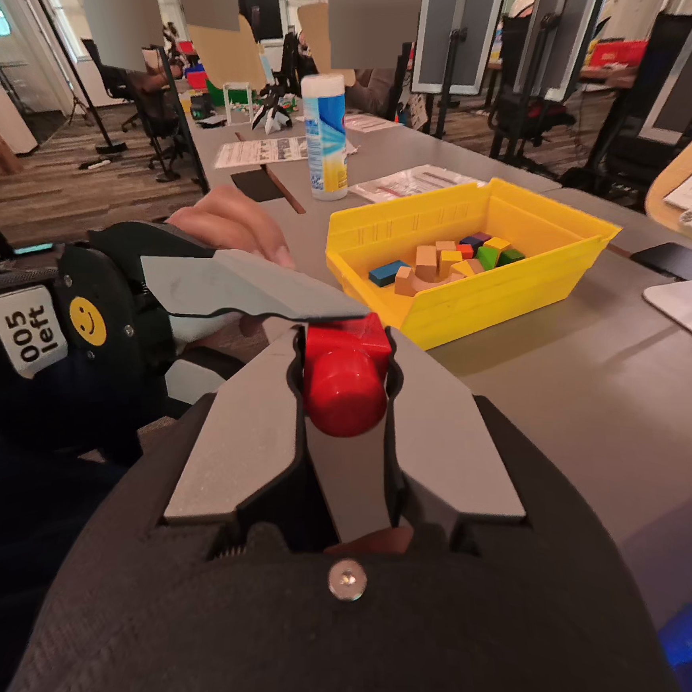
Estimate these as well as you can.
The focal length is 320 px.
Checking: how far is the red block at (346, 374) from my camera right now, in millimetres?
About 102 millimetres
How much more distant from the viewpoint is the spot at (30, 84) than the spot at (407, 430), in millimetres?
About 4779 millimetres
Which is closer: the spot at (584, 113), the spot at (386, 511)?
The spot at (386, 511)
